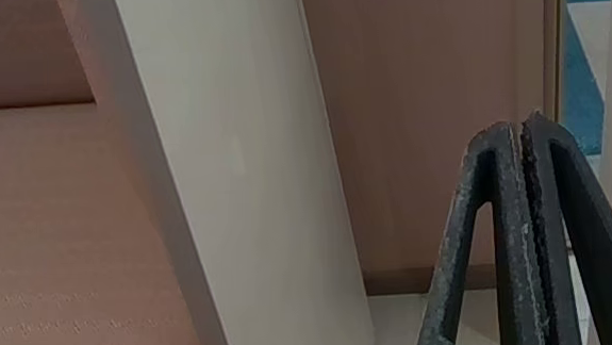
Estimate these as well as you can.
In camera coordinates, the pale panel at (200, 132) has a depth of 44.9 cm.
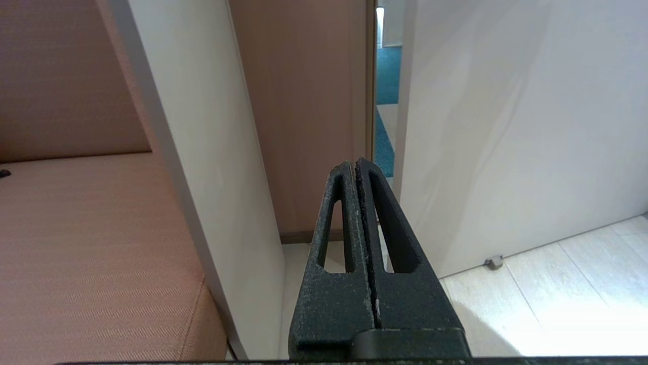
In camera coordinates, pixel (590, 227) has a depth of 97.7 cm.
